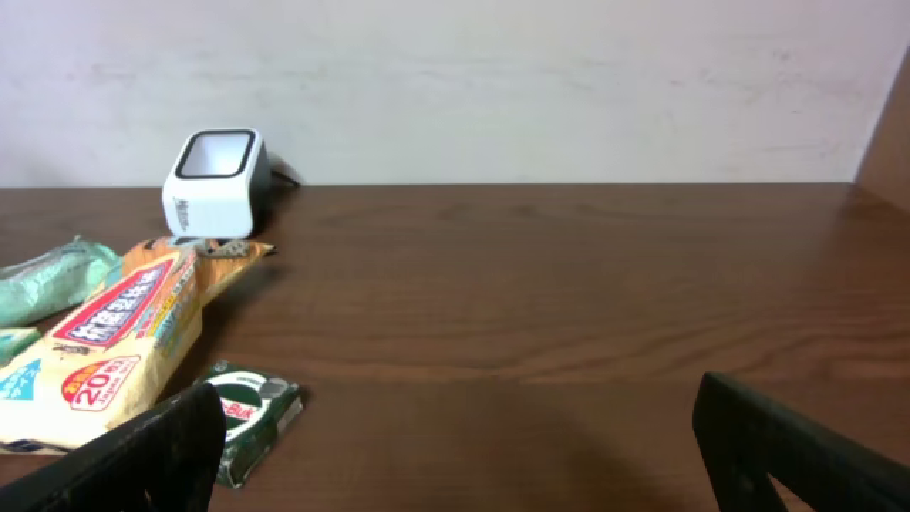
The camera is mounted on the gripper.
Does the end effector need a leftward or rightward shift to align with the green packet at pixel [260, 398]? Left
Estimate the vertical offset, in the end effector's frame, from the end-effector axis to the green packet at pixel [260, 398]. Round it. Down 12 centimetres
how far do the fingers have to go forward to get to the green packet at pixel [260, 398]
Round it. Roughly 14 centimetres
